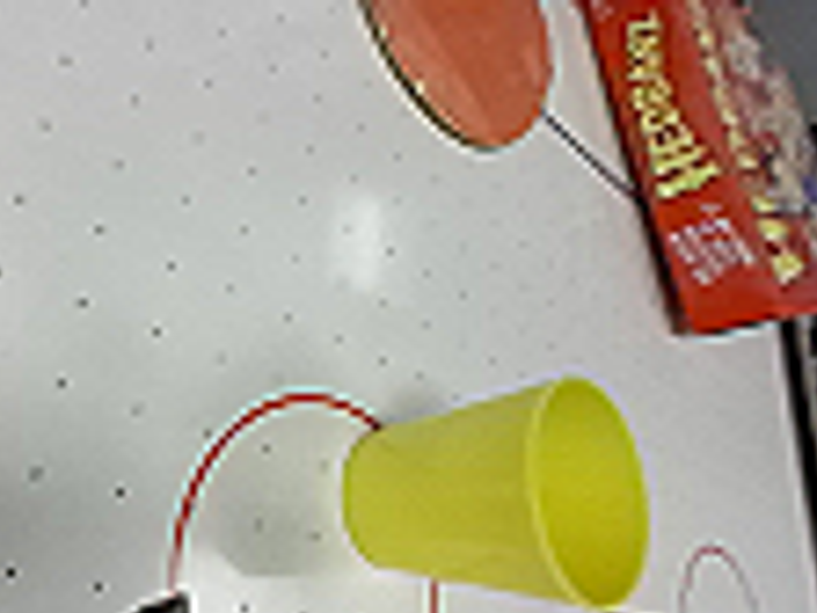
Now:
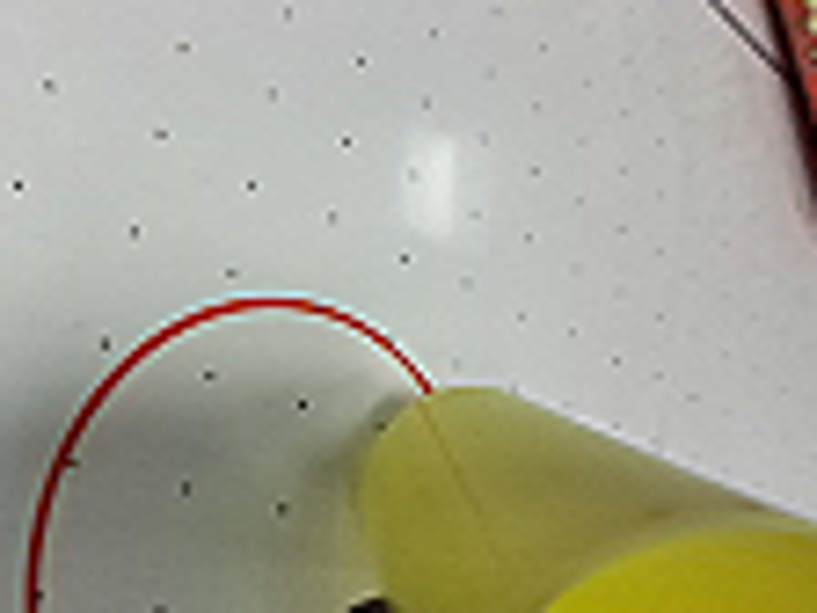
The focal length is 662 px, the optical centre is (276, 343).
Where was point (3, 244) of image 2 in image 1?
[150, 369]
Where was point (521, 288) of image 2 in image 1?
[459, 377]
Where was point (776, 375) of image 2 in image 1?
[637, 431]
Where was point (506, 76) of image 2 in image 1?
[444, 225]
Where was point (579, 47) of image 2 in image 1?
[492, 198]
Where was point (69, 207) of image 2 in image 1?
[185, 342]
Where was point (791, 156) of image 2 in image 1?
[643, 265]
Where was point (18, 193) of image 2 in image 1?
[156, 335]
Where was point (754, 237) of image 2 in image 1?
[618, 328]
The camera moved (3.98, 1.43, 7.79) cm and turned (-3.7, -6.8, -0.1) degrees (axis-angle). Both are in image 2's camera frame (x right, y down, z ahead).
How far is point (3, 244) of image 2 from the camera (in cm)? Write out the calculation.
Same point in image 1: (150, 369)
Lens distortion: small
Corrected for the turn = (150, 369) rotated by (3.7, 6.8, 0.1) degrees = (230, 326)
Shift in x = 230 - 3 = 227 px
Pixels from centre = 230 - 276 = -46 px
Depth = (focal length × move right - pixels from centre × move ahead) / shift = (662 × 3.98 - (-46) × 7.79) / 227 = (2634.76 - (-358.34)) / 227 = 2993.1 / 227 = 13.2 cm
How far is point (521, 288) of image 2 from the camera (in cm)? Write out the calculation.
Same point in image 1: (459, 377)
Lens distortion: small
Corrected for the turn = (459, 377) rotated by (3.7, 6.8, 0.1) degrees = (547, 335)
Shift in y = 335 - 288 = 47 px
Pixels from centre = 335 - 343 = -8 px
Depth = (focal length × move down - pixels from centre × move ahead) / shift = (662 × 1.43 - (-8) × 7.79) / 47 = (946.66 - (-62.32)) / 47 = 1008.98 / 47 = 21.5 cm
